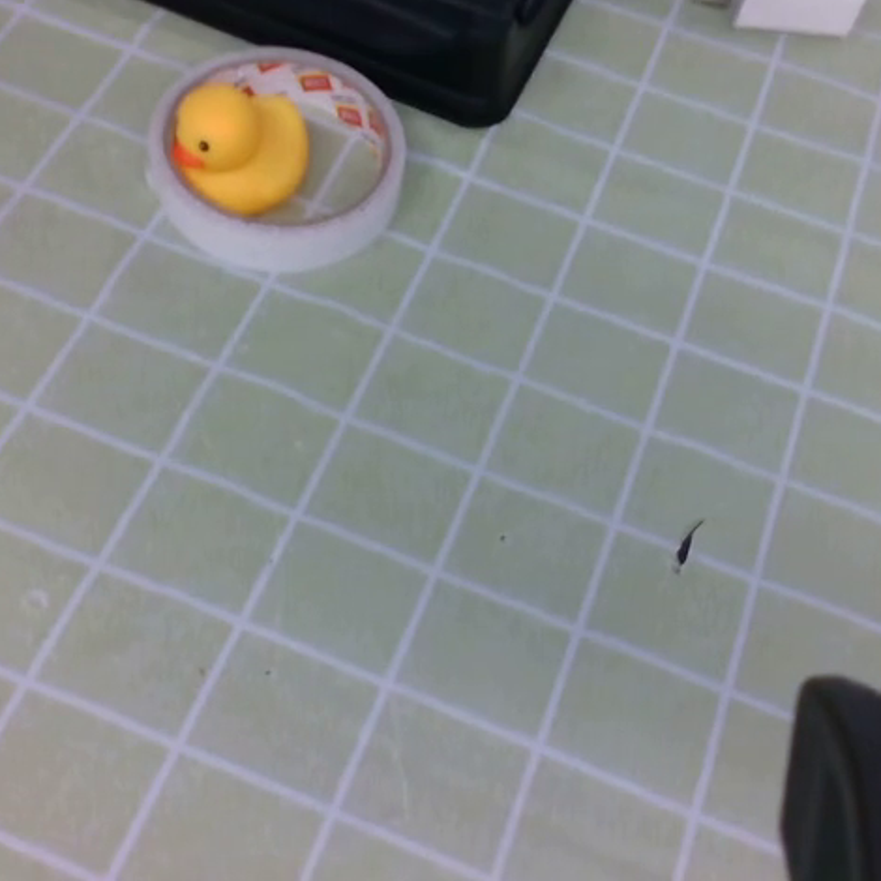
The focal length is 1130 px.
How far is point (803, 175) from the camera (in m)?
0.47
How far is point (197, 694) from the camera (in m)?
0.34
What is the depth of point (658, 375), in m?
0.41
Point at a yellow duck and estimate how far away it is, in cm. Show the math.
Pixel: (242, 145)
Endpoints: (175, 136), (308, 165)
Apparent span = √((308 - 175)² + (165 - 136)²) = 136 px
Actual span ≈ 5.0 cm
Distance = focal length × actual span / apparent span = 1130 × 5.0 / 136 = 41.5 cm
